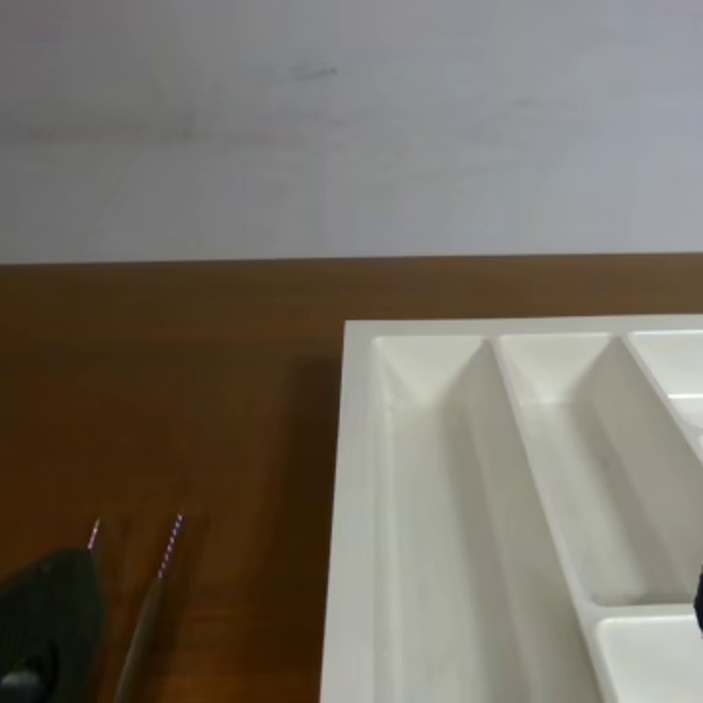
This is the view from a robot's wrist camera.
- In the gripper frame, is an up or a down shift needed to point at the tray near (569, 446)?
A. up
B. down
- B
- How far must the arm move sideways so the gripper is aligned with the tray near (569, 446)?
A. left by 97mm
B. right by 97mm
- B
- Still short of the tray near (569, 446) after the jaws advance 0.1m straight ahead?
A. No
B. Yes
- B
